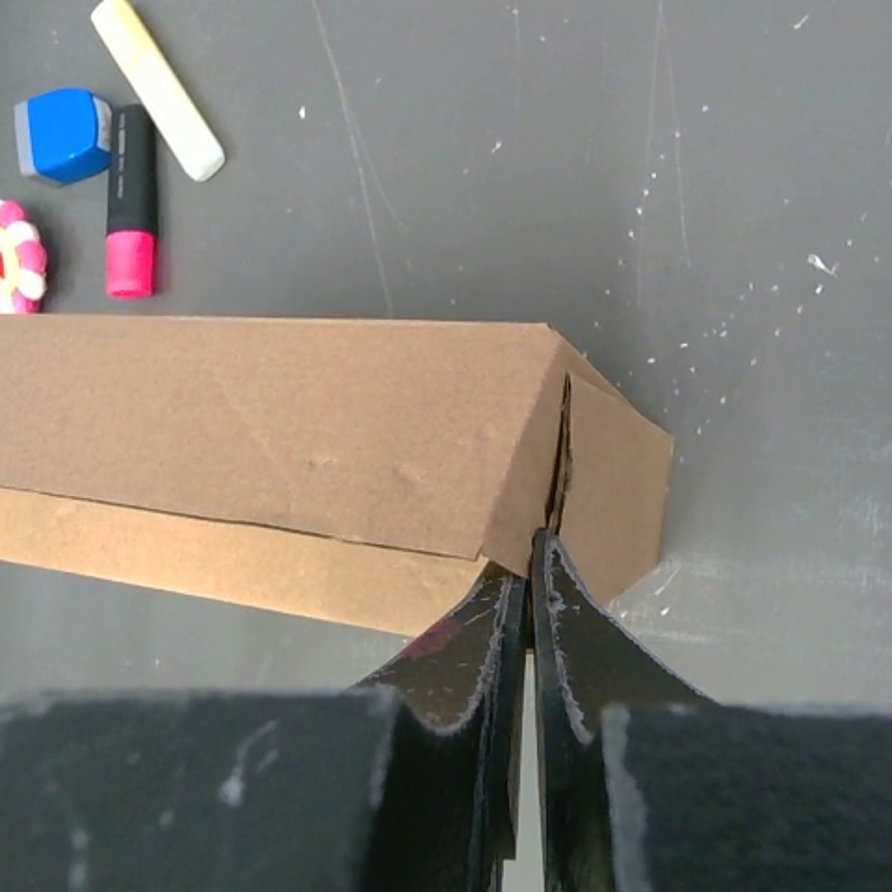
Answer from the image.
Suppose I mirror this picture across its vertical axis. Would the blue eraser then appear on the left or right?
right
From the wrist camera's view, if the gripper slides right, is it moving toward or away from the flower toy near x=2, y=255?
away from
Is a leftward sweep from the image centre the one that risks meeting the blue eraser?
yes
